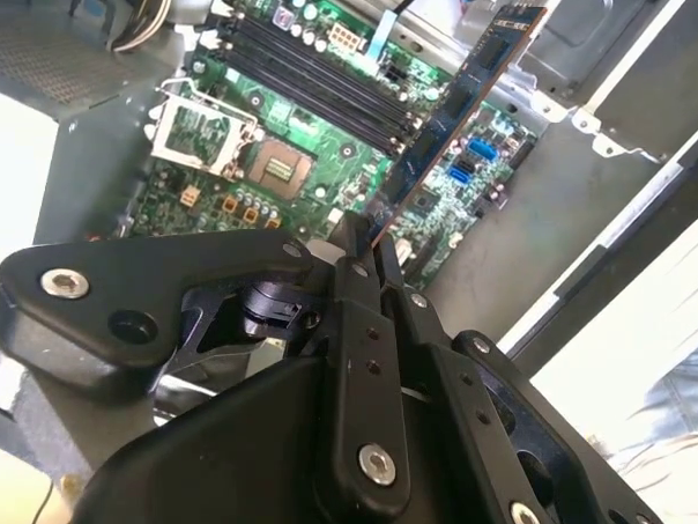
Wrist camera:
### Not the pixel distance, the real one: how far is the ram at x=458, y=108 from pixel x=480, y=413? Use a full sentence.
The actual distance between the ram at x=458, y=108 and pixel x=480, y=413 is close to 0.093 m.

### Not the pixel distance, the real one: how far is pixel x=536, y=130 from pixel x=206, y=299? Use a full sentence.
The actual distance between pixel x=536, y=130 and pixel x=206, y=299 is close to 0.318 m.

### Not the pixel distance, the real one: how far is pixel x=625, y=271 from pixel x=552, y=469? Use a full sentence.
The actual distance between pixel x=625, y=271 and pixel x=552, y=469 is close to 0.155 m.

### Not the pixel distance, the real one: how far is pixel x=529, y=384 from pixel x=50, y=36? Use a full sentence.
The actual distance between pixel x=529, y=384 and pixel x=50, y=36 is close to 0.314 m.

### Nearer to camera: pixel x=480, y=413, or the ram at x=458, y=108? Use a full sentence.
In the comparison between pixel x=480, y=413 and the ram at x=458, y=108, the closer to the camera is pixel x=480, y=413.

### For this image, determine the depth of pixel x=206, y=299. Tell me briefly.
Pixel x=206, y=299 lies at roughly 0.091 m from the camera.

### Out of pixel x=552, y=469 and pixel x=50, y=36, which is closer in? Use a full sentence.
In the comparison between pixel x=552, y=469 and pixel x=50, y=36, the closer to the camera is pixel x=552, y=469.

